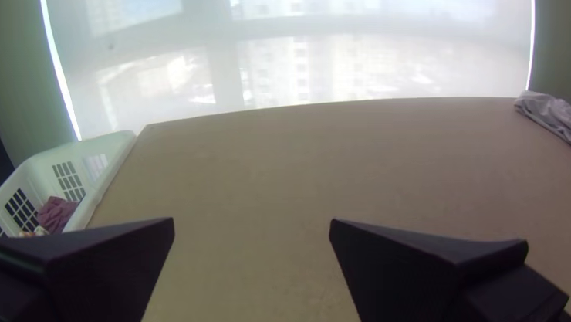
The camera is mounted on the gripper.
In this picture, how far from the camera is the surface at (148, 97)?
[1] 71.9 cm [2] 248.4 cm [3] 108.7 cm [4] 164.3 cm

[1] 71.9 cm

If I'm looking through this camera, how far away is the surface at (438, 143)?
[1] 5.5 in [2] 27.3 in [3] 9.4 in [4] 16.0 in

[4] 16.0 in

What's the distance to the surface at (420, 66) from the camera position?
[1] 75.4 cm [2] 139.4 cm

[1] 75.4 cm

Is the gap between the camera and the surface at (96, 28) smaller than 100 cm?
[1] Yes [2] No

[1] Yes

